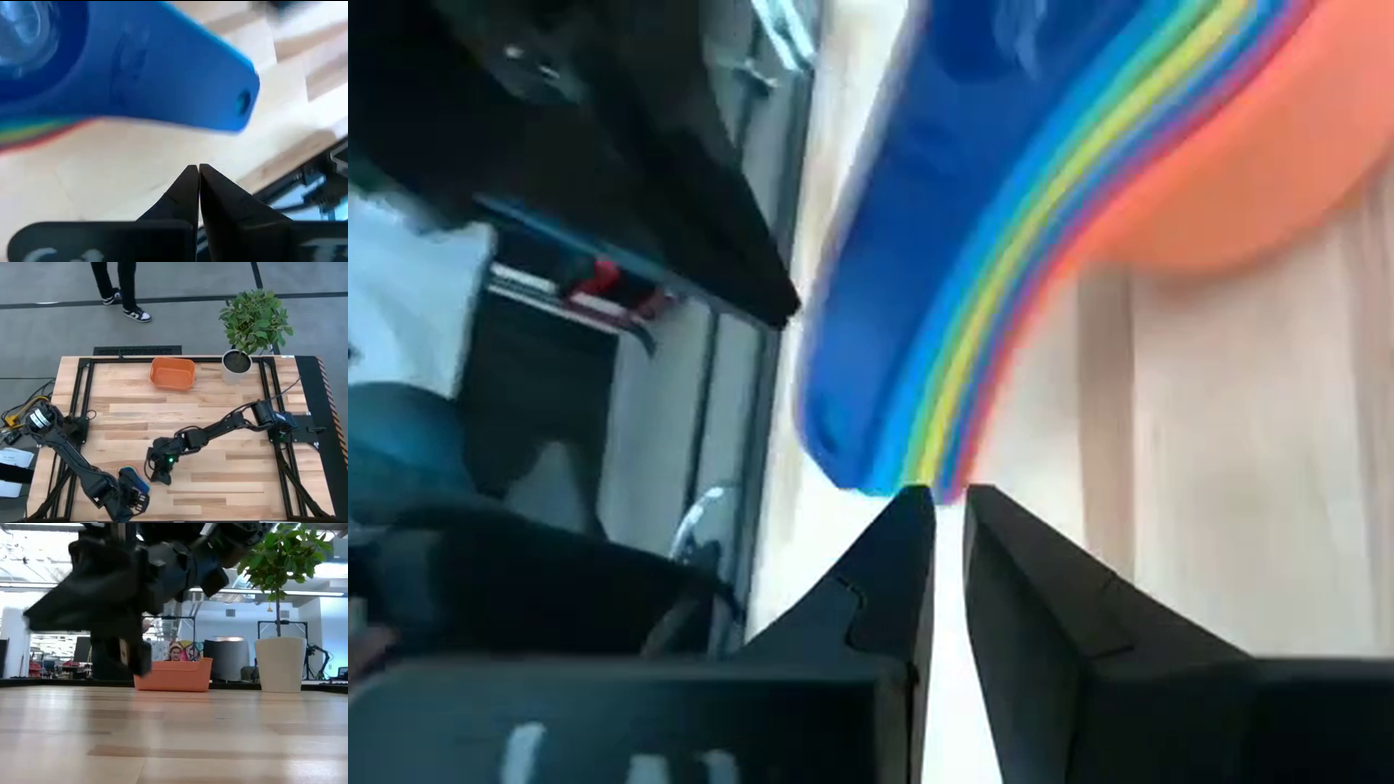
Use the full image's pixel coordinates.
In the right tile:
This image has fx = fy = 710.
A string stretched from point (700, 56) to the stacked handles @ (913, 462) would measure 3 in.
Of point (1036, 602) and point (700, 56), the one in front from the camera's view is point (1036, 602).
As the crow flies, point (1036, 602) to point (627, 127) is 4 in.
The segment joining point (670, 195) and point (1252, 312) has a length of 5 in.
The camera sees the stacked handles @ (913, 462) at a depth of 5 in.
